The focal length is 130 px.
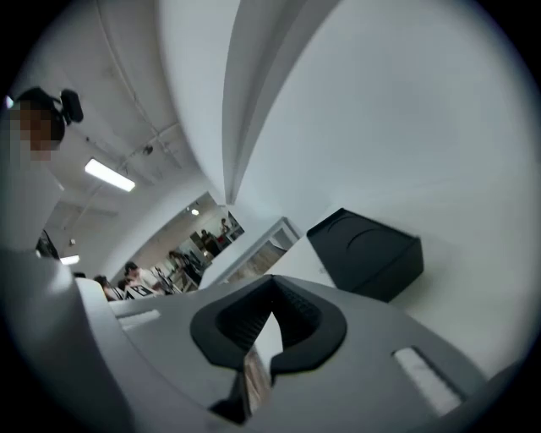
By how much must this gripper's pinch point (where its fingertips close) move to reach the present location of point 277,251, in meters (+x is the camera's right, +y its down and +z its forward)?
(0.111, 0.662, 2.249)

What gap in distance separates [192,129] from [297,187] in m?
1.58

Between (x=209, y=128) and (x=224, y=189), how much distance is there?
3.785ft

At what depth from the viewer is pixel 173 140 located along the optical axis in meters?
2.11

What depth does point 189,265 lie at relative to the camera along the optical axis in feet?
10.39

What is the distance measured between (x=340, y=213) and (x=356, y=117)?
0.974 feet

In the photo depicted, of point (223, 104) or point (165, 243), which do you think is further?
point (165, 243)

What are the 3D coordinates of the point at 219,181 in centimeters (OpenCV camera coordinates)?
(-82.3, -50.5, 187.5)

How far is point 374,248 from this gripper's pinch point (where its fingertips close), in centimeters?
18.4

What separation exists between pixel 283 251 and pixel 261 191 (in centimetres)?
135.8

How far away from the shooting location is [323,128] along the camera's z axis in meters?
0.40

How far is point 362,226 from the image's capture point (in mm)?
234

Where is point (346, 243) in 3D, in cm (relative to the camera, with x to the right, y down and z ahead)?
(14.7, 6.0, 22.9)

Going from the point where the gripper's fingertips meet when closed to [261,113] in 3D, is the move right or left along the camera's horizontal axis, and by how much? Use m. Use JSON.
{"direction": "left", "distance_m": 0.049}

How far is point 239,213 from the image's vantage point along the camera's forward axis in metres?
3.15

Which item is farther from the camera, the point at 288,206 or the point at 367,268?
the point at 288,206

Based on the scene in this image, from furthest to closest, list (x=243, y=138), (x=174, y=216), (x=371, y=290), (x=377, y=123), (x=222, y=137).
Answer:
(x=174, y=216) → (x=243, y=138) → (x=222, y=137) → (x=377, y=123) → (x=371, y=290)

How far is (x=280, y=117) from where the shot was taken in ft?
1.66

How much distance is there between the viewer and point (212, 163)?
1.46 meters

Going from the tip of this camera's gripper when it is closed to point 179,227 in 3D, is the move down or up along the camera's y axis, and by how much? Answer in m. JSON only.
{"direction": "down", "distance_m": 0.477}

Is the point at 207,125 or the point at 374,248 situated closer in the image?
the point at 374,248

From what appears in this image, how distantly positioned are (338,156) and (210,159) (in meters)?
1.46

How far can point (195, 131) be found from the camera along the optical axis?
1210 mm

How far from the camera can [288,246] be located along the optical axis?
1806 millimetres

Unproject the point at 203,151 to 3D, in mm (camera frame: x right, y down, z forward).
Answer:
(-932, -839, 1508)

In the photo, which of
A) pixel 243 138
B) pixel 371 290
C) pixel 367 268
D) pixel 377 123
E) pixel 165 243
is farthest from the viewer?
pixel 165 243

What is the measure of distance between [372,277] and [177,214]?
3.97 meters
